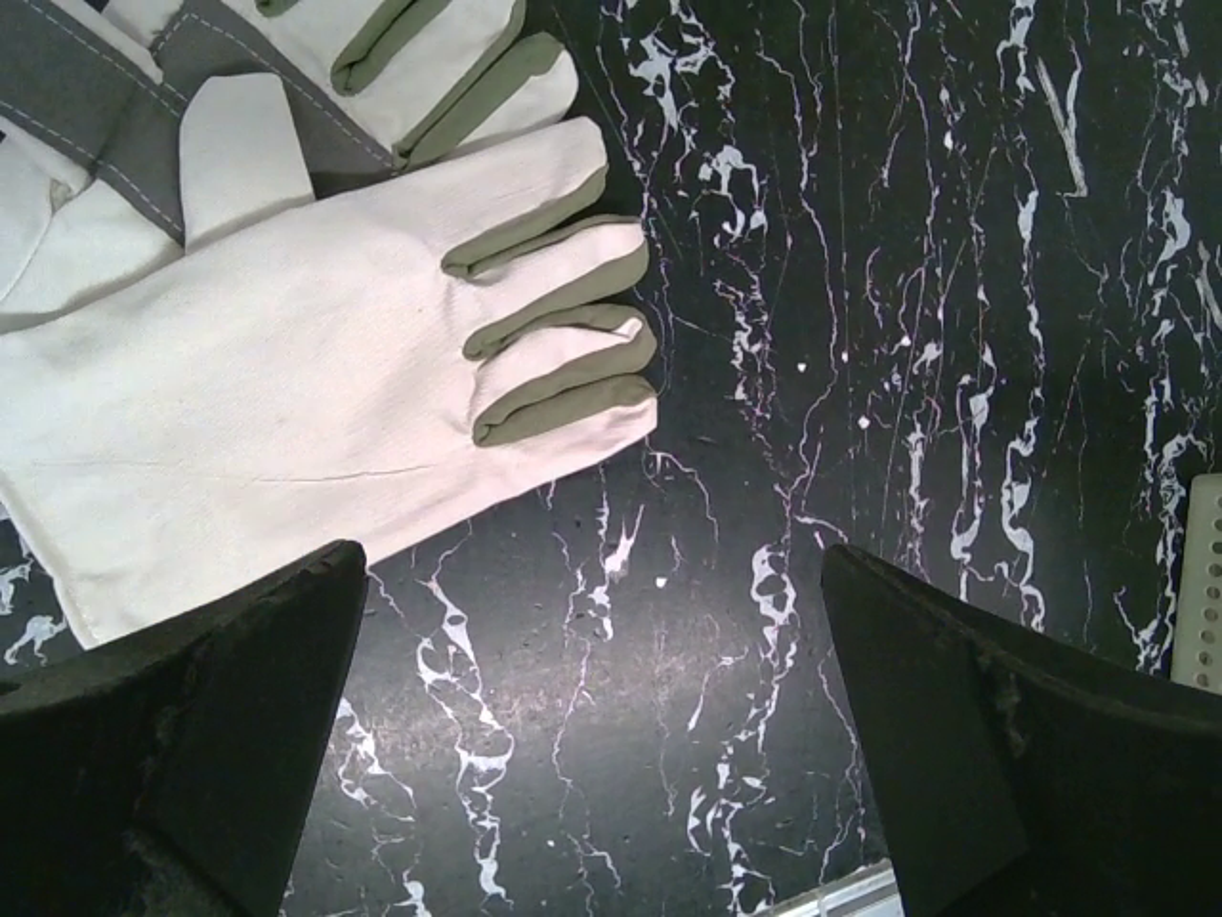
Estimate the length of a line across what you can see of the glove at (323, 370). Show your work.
Real size: about 13.1 cm
Edges: (262, 221), (397, 548)
Size in the image = sqrt((397 - 262)^2 + (548 - 221)^2) = 354 px
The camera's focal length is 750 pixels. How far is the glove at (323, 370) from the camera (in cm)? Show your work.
Distance = focal length * real size / size in the image = 750 * 13.1 / 354 = 27.8 cm
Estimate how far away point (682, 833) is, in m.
0.378
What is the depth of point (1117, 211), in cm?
43.7
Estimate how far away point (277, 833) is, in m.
0.110
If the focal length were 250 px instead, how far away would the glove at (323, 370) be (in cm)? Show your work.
Distance = focal length * real size / size in the image = 250 * 13.1 / 354 = 9.3 cm
